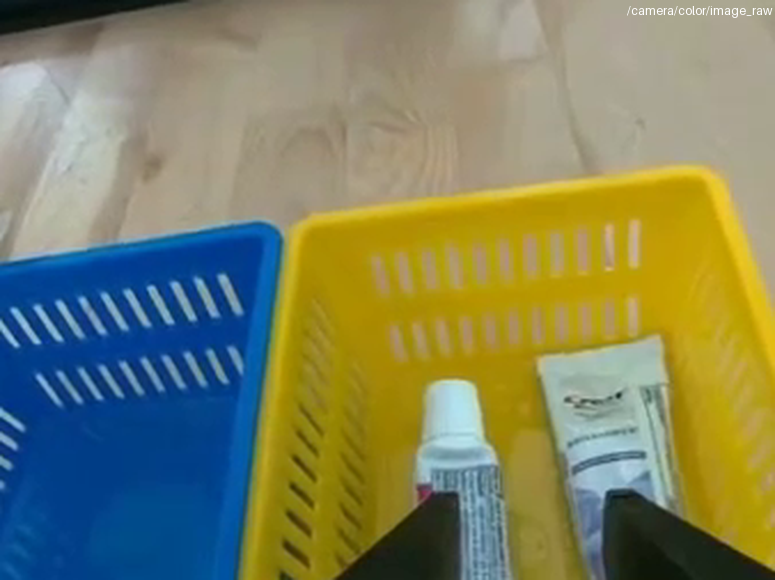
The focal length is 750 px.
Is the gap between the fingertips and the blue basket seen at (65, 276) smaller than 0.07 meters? No.
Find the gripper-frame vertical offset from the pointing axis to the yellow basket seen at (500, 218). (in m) Up by 0.030 meters.
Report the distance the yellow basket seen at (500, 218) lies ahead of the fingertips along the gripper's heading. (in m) 0.100 meters.
